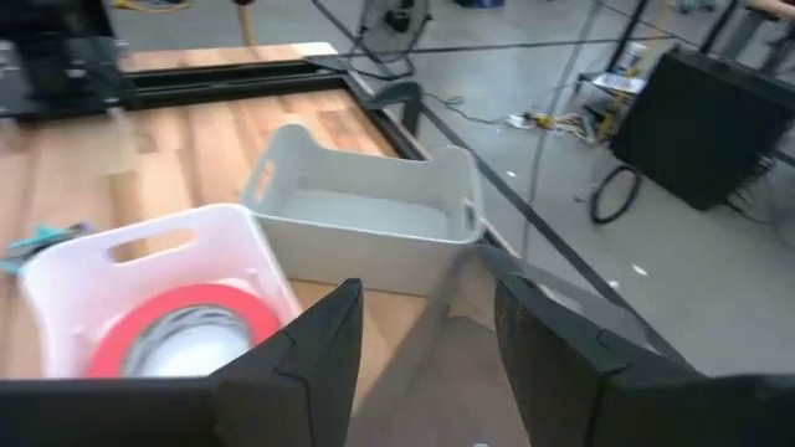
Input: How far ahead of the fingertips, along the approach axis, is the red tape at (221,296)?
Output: 172 millimetres
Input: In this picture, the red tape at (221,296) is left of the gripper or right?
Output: left
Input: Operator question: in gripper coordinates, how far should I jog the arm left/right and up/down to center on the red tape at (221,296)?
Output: left 143 millimetres, down 102 millimetres
